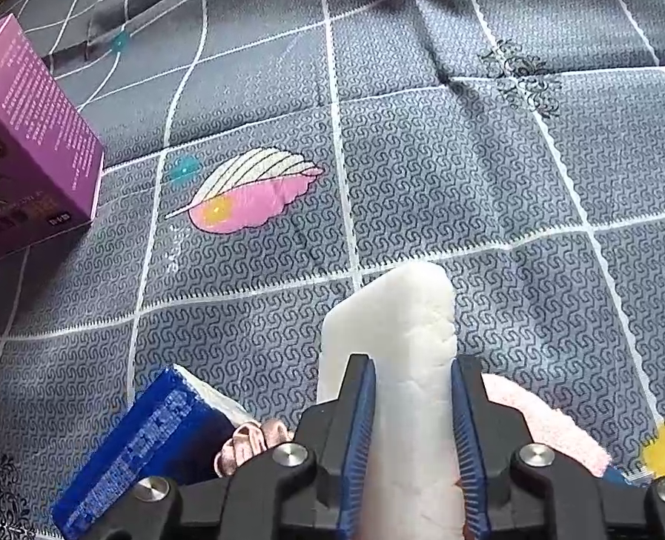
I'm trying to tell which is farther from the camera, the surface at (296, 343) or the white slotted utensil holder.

no white slotted utensil holder visible

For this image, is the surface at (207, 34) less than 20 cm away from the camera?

no

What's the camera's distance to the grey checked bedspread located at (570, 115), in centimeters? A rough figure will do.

20

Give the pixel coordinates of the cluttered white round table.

not found

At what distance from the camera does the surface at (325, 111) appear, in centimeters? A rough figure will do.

24

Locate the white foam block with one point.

(399, 396)

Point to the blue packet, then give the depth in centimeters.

(140, 463), 12 cm

